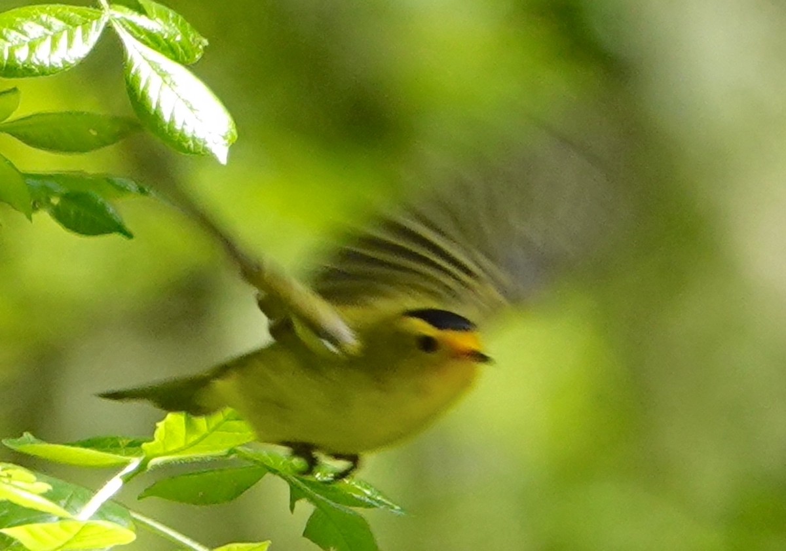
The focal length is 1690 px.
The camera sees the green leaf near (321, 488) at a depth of 35.5 centimetres.
